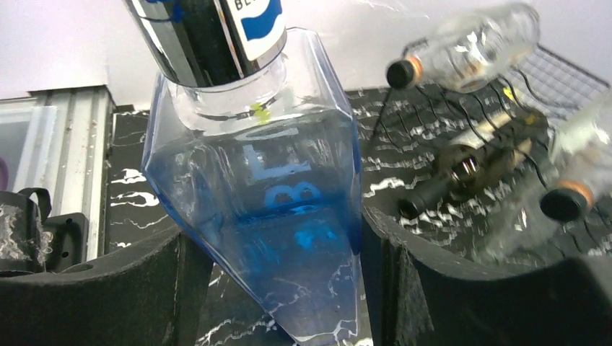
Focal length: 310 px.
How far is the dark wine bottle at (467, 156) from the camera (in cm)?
37.8
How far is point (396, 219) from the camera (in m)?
0.13
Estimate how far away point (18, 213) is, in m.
0.21
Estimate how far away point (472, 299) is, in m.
0.07
